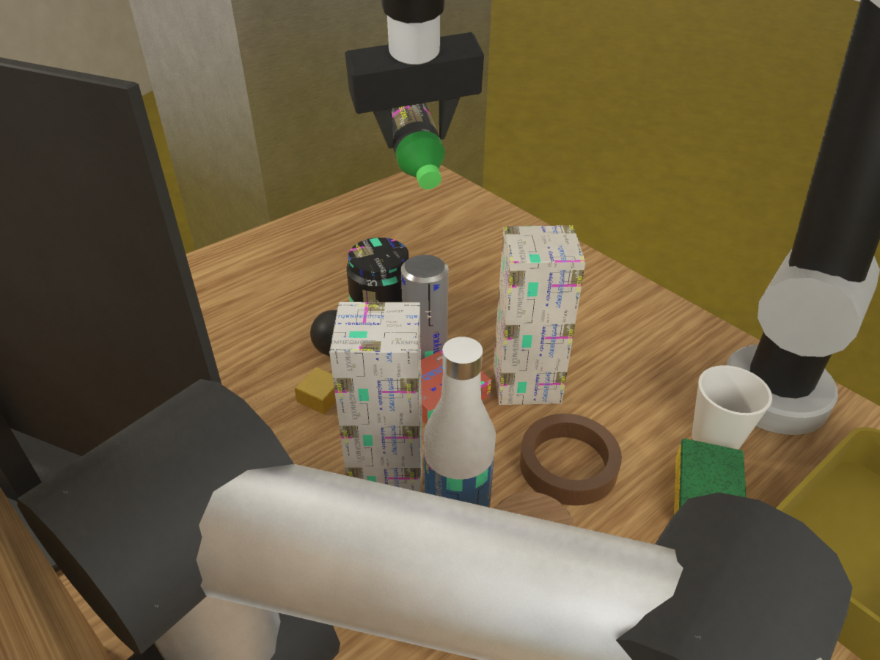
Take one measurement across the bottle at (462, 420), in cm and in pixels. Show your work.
Real span ≈ 5.1 cm
Endpoints: (429, 418), (492, 423)
Span in pixels = √((492 - 429)² + (423 - 418)²) = 63 px
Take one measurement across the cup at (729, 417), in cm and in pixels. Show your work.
Real span ≈ 8.5 cm
Endpoints: (723, 446), (740, 368)
Span in pixels = √((740 - 723)² + (446 - 368)²) = 80 px
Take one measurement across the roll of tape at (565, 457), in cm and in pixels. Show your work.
Real span ≈ 9.9 cm
Endpoints: (521, 446), (618, 472)
Span in pixels = √((618 - 521)² + (472 - 446)²) = 100 px
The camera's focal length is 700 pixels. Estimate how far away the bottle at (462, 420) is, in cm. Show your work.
Depth = focal length × real span / span in pixels = 700 × 5.1 / 63 = 56.7 cm
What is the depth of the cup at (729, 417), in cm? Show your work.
Depth = focal length × real span / span in pixels = 700 × 8.5 / 80 = 74.4 cm
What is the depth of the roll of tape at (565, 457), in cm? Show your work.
Depth = focal length × real span / span in pixels = 700 × 9.9 / 100 = 69.3 cm
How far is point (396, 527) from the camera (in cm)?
33.0
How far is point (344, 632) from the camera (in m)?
0.59
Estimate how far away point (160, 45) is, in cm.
161.4
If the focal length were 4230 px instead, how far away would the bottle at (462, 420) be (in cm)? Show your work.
Depth = focal length × real span / span in pixels = 4230 × 5.1 / 63 = 342.4 cm
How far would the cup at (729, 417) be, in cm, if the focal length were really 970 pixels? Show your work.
Depth = focal length × real span / span in pixels = 970 × 8.5 / 80 = 103.1 cm
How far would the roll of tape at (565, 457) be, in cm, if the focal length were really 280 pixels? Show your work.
Depth = focal length × real span / span in pixels = 280 × 9.9 / 100 = 27.7 cm
